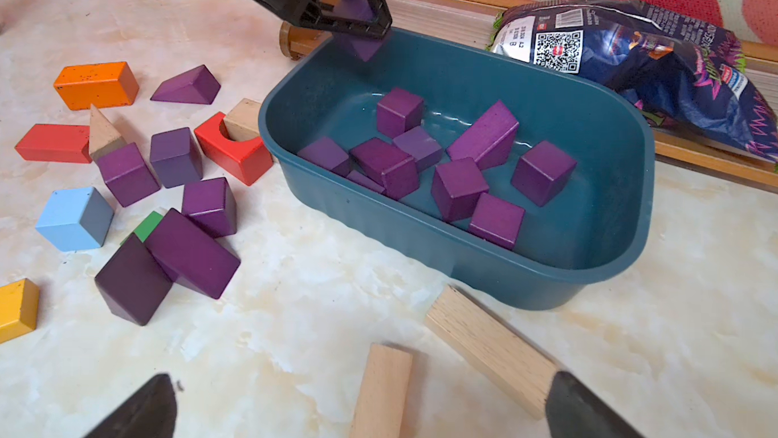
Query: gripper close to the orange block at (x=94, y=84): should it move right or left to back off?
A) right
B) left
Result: A)
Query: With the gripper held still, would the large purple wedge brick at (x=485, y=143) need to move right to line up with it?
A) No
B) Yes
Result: A)
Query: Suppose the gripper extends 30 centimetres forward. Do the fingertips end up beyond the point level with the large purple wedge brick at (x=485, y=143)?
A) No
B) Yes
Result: B)
